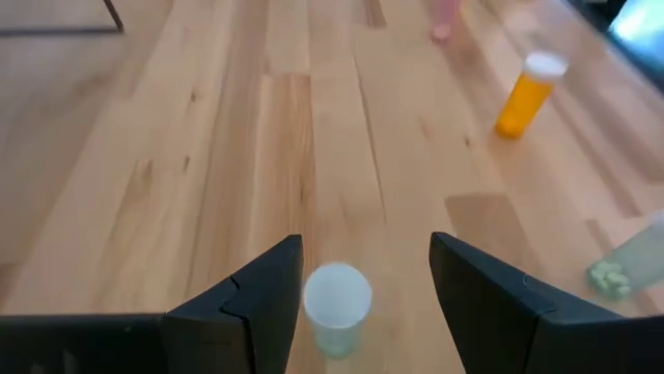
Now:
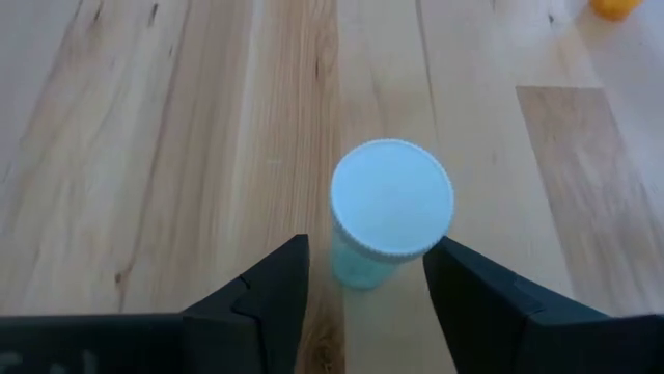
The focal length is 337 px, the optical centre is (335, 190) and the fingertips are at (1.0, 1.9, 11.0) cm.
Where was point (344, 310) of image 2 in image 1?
[327, 371]
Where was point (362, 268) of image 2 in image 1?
[337, 337]
